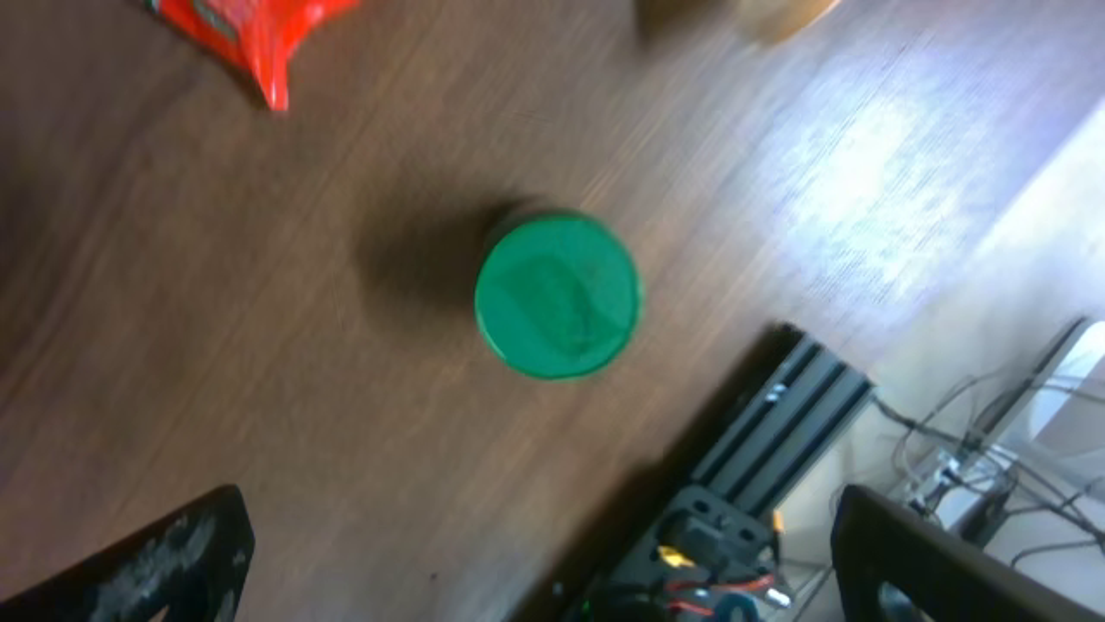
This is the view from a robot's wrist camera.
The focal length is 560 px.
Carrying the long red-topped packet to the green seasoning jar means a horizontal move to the right in the frame.
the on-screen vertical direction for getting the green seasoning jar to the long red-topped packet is up
